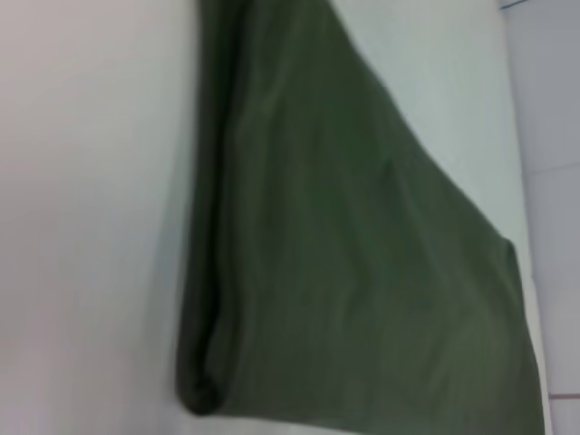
Prompt: Give me the direct distance from the shirt at (363,272) to the point at (111,80).
(A) 31.4 inches (B) 15.4 inches (C) 7.6 inches (D) 64.0 inches
Response: (C)

Prompt: Please tell me the depth of the shirt at (363,272) as seen from the camera.
(A) 24.6 inches (B) 6.9 inches (C) 46.6 inches (D) 13.0 inches
Response: (D)

Prompt: depth check: the point at (116,33) vs the point at (18,127), which is farther
(A) the point at (18,127) (B) the point at (116,33)
Response: (B)

Prompt: How far apart are the point at (98,393) and the point at (225,416) in real space, point to point?
(A) 2.3 inches (B) 1.0 inches
Response: (A)

